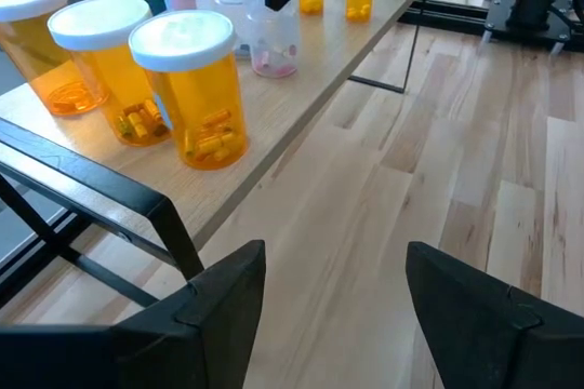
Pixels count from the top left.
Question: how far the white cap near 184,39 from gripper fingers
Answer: about 11.0 cm

